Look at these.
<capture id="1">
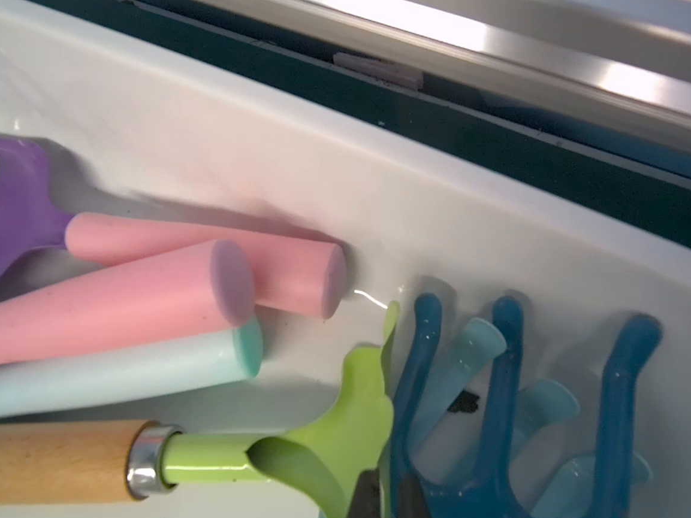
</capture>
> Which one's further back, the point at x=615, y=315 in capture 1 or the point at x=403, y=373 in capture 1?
point at x=403, y=373 in capture 1
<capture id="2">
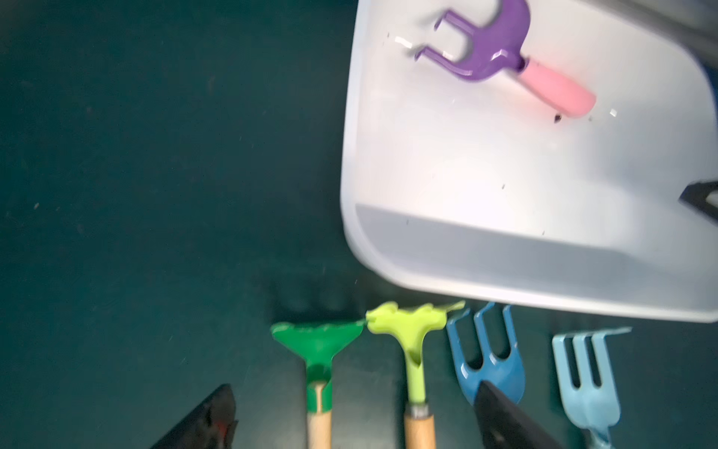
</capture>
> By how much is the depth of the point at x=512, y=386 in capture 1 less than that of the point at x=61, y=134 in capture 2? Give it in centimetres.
5.7
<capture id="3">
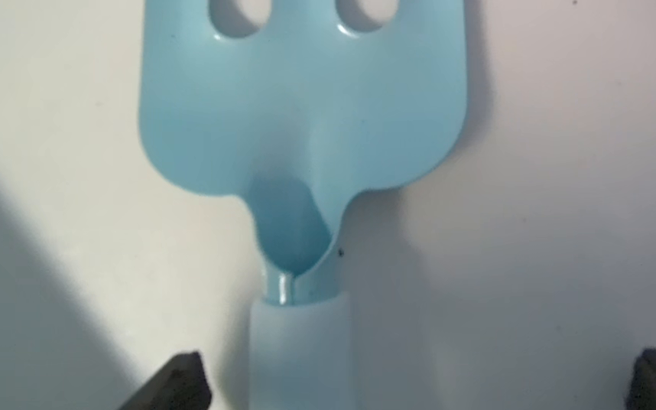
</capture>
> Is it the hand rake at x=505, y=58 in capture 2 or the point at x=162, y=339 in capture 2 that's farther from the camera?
hand rake at x=505, y=58 in capture 2
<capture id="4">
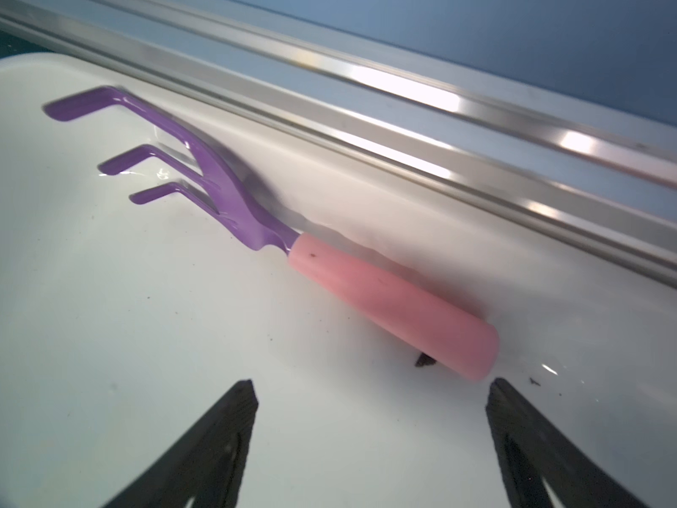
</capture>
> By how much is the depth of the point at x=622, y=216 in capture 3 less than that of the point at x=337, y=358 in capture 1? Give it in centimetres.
5.1
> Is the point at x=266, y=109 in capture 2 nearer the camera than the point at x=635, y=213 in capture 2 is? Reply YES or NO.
YES.
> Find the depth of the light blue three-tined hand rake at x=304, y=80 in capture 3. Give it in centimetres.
10.6
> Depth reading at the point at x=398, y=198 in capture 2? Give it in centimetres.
22.6
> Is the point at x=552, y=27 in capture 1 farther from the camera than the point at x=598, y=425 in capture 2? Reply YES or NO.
NO.
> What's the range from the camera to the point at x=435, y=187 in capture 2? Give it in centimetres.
23.6
